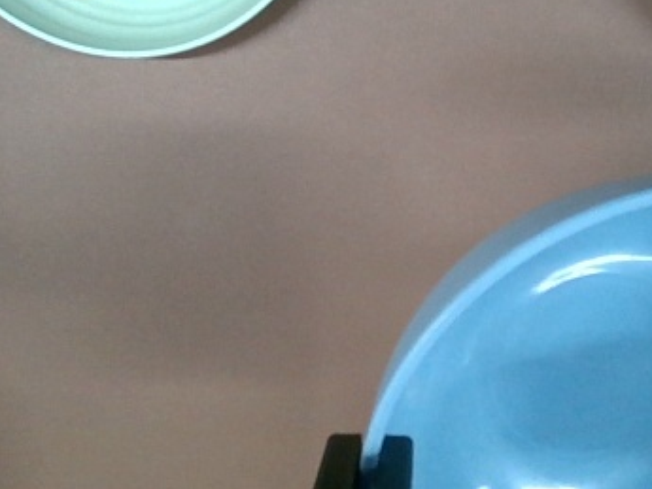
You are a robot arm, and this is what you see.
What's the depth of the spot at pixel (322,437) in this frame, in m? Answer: 0.425 m
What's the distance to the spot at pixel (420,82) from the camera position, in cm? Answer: 36.2 cm
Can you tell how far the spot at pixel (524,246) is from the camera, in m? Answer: 0.128 m
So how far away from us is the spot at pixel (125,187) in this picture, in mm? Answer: 395 mm
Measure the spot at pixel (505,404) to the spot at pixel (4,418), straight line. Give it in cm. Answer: 34.7 cm
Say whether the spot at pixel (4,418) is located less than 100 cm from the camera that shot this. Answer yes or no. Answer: yes
